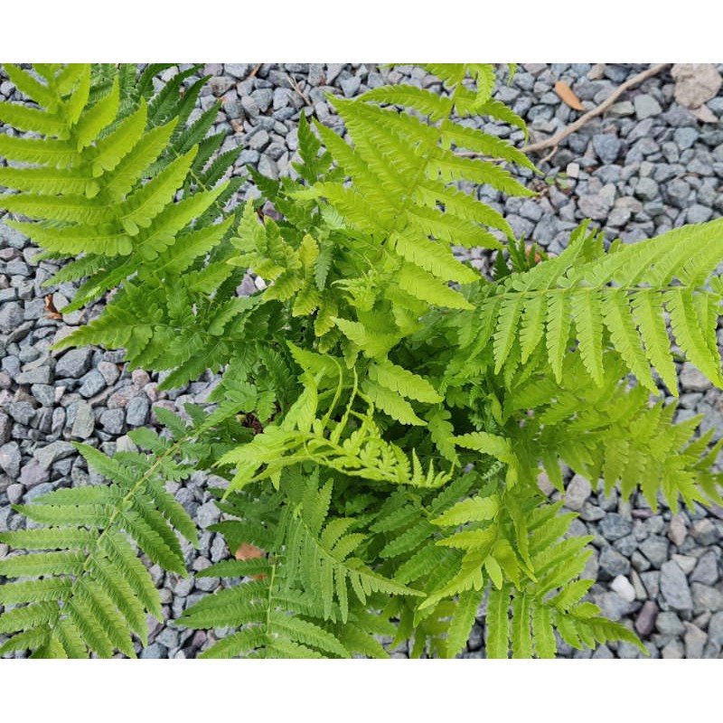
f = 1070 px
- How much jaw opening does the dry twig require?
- 0.5 cm
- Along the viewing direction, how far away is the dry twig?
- 67.7 cm
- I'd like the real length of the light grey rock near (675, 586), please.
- 2.8 cm
